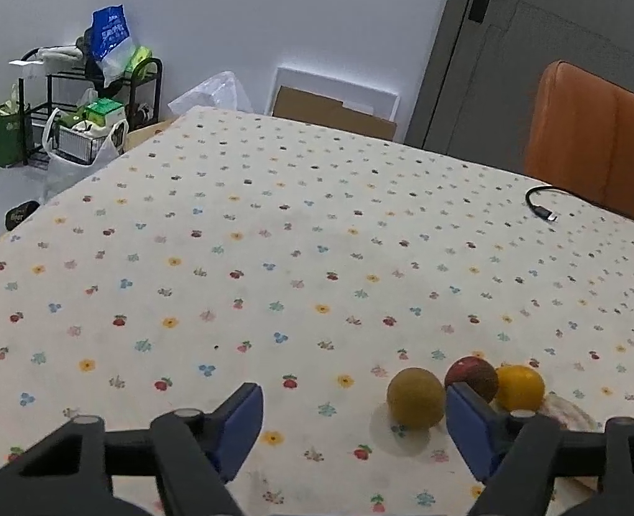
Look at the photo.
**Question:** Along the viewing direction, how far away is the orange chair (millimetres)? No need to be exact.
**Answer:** About 637 mm.

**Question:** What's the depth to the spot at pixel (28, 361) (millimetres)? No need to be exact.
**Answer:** About 180 mm from the camera.

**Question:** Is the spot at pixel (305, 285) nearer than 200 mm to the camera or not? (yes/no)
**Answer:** No.

